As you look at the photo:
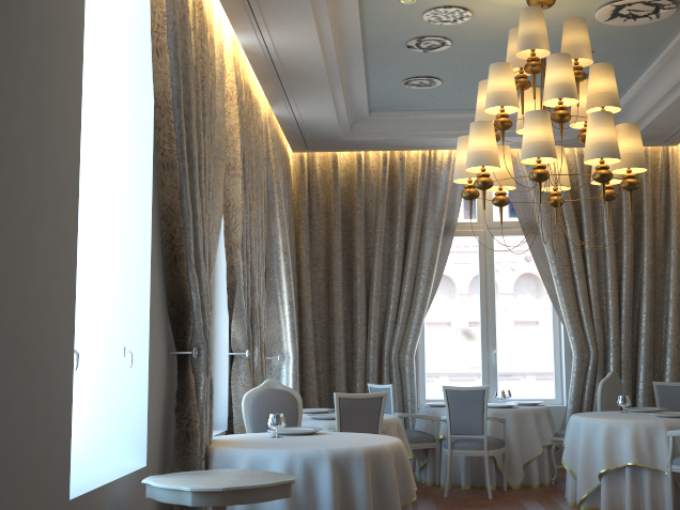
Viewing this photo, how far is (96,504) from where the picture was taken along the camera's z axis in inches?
187

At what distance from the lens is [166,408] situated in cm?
622

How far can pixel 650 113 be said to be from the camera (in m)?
10.7

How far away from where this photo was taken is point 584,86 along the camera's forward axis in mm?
7503

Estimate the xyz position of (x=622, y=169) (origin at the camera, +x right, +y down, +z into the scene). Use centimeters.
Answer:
(216, -65, 722)

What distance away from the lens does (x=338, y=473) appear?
601 cm

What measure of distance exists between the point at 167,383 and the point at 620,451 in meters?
4.41

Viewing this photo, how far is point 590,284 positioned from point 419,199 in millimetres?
2408

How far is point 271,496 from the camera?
494 cm

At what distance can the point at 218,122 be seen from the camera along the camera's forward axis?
7.57 meters

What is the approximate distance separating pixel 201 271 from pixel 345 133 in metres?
5.61

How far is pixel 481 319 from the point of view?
1244cm

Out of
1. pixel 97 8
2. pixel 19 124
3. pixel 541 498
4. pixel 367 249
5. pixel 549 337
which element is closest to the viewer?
pixel 19 124

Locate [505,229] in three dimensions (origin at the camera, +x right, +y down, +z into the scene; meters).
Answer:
(2.19, -0.34, 12.56)

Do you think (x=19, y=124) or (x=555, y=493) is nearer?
(x=19, y=124)

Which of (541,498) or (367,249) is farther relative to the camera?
(367,249)

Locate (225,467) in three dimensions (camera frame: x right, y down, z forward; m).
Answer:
(-0.73, 1.36, 6.10)

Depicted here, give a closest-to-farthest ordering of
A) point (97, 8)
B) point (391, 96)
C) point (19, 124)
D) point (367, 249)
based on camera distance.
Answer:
point (19, 124) < point (97, 8) < point (391, 96) < point (367, 249)

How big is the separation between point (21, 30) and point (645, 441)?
661 centimetres

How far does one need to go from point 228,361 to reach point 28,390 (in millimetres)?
4752

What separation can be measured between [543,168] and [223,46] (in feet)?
10.2

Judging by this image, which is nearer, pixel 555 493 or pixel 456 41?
pixel 456 41

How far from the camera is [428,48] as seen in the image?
8960 mm
